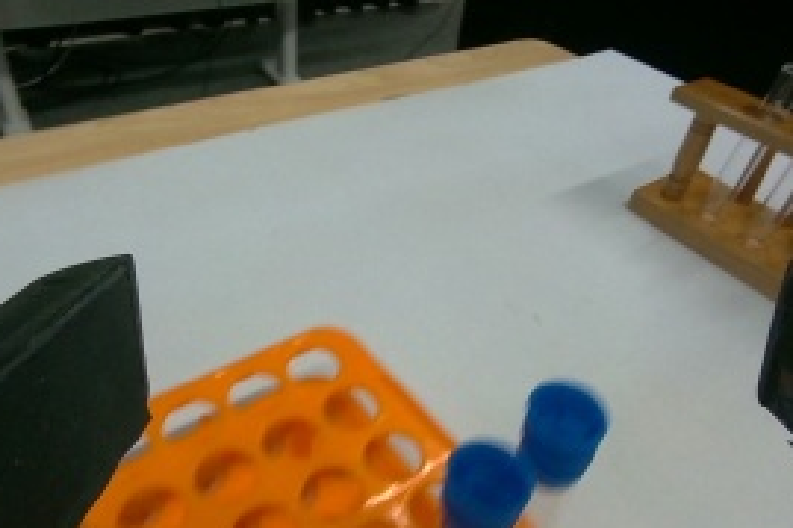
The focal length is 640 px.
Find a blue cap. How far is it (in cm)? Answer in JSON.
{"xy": [567, 417], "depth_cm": 12.8}
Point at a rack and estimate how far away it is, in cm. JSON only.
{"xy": [667, 202], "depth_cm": 40.0}
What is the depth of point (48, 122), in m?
1.643
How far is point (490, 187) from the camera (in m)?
0.421
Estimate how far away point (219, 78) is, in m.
1.948
